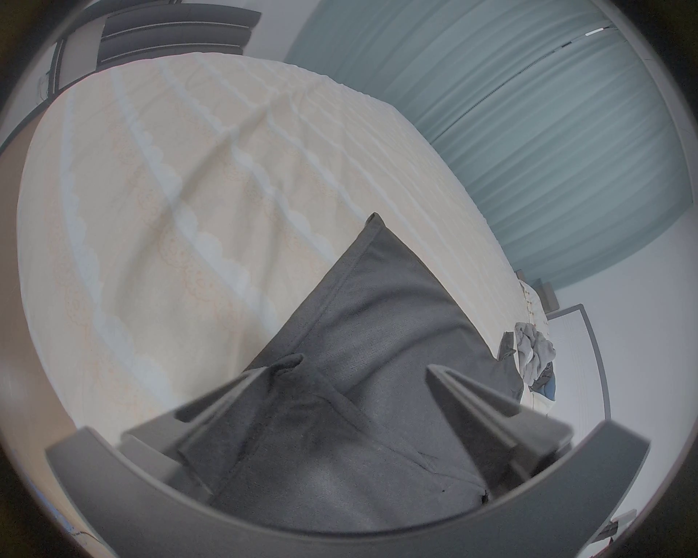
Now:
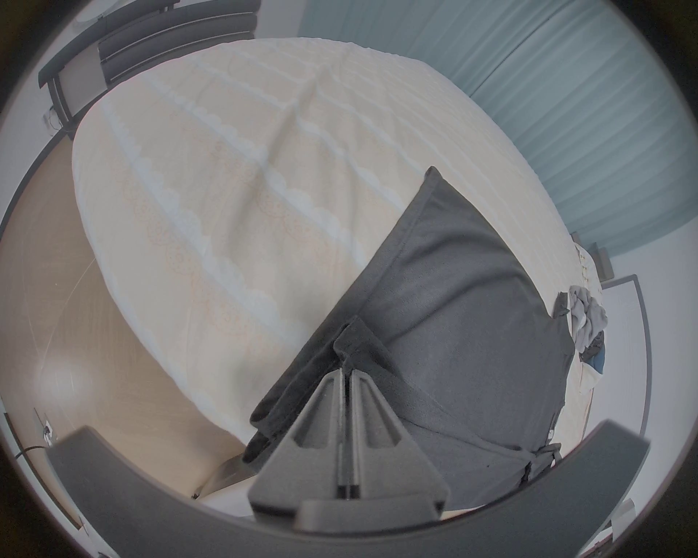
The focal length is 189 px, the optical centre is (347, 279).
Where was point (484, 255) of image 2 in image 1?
[424, 310]
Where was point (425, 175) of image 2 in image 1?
[365, 222]
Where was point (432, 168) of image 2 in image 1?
[374, 215]
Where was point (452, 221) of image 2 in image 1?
[390, 274]
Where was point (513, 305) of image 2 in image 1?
[455, 358]
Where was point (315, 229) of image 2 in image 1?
[220, 285]
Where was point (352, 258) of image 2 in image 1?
[260, 323]
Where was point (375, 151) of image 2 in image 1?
[313, 192]
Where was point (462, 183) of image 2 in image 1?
[407, 230]
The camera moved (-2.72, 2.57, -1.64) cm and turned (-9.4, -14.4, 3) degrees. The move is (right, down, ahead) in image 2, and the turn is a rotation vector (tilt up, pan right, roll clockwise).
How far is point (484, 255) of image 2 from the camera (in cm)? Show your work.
Same point in image 1: (424, 310)
Lens distortion: too large to triangulate
Depth by eye ≈ 19.4 cm
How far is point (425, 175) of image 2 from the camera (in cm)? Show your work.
Same point in image 1: (365, 222)
Lens distortion: too large to triangulate
Depth by eye ≈ 20.1 cm
